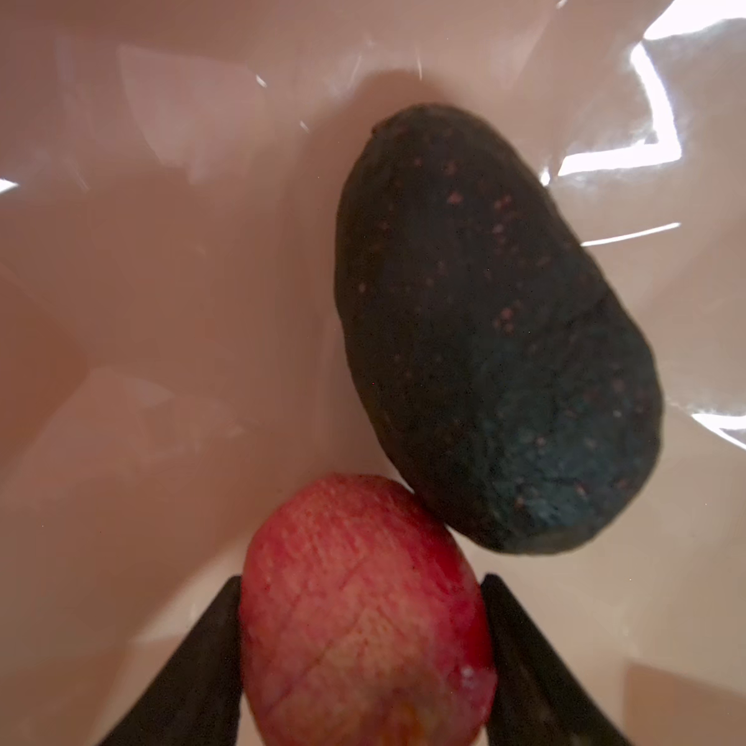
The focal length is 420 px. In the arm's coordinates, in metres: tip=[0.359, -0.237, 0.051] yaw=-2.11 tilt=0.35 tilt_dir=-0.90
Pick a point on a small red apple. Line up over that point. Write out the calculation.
Small red apple: at (357, 646)
Spot straight below the gripper: (353, 608)
Error right in the image ≈ -0.002 m
Error up in the image ≈ 0.009 m (measured in the arm's xy plane; from this camera angle, the point appears below the landing spot)
Image right, in the arm's axes = (cos(yaw), sin(yaw)) = (cos(-2.11), sin(-2.11)) = (-0.513, -0.858)
Image up, in the arm's axes = (-sin(yaw), cos(yaw)) = (0.858, -0.513)
Move = error right * image right + error up * image up = -0.002 * (-0.513, -0.858) + 0.009 * (0.858, -0.513) = (0.009, -0.003) m
New position = tip + move = (0.359, -0.237) + (0.009, -0.003) = (0.368, -0.240) m
Length of the move = sqrt(0.009^2 + (-0.003)^2) = 0.009 m
Lined up before moving (within 0.02 m)? 0.009 < 0.02, so yes
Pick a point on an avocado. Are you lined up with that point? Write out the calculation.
Avocado: at (488, 336)
Spot straight below the gripper: (353, 608)
Error right in the image ≈ 0.023 m
Error up in the image ≈ 0.058 m
Image right, in the arm's axes = (cos(yaw), sin(yaw)) = (cos(-2.11), sin(-2.11)) = (-0.513, -0.858)
Image up, in the arm's axes = (-sin(yaw), cos(yaw)) = (0.858, -0.513)
Move = error right * image right + error up * image up = 0.023 * (-0.513, -0.858) + 0.058 * (0.858, -0.513) = (0.038, -0.049) m
New position = tip + move = (0.359, -0.237) + (0.038, -0.049) = (0.397, -0.286) m
Length of the move = sqrt(0.038^2 + (-0.049)^2) = 0.062 m
Lined up (within 0.02 m)? 0.062 >= 0.02, so no
